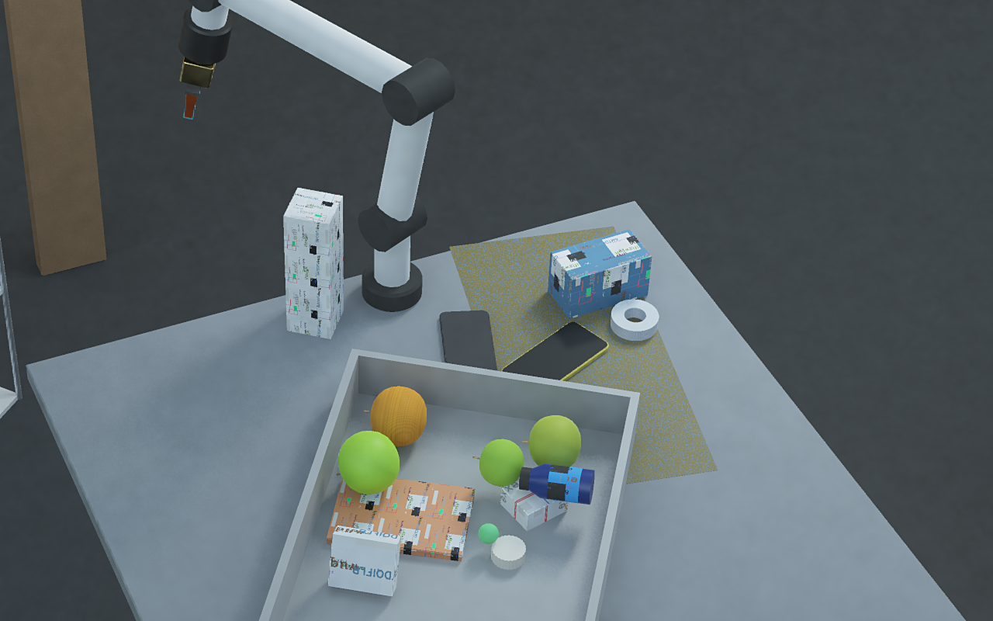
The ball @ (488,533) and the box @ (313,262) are 0.49m apart.
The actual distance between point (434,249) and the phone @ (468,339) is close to 1.45m.
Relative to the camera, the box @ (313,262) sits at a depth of 3.20m.
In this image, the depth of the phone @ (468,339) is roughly 3.29m.
